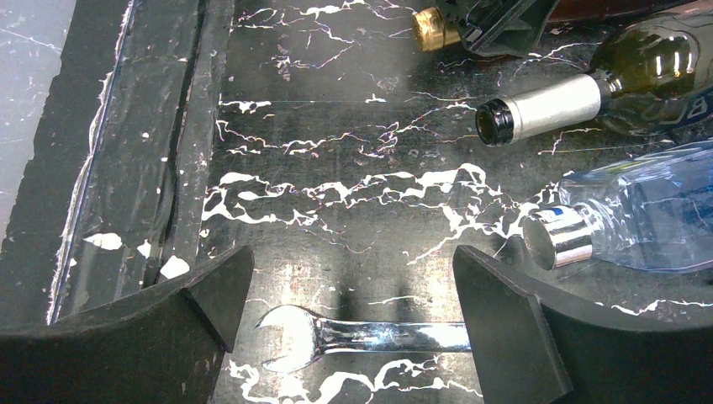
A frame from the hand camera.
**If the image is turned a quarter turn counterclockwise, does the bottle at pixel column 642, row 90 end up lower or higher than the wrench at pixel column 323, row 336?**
higher

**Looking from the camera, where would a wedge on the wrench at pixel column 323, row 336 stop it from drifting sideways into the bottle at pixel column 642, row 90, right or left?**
right

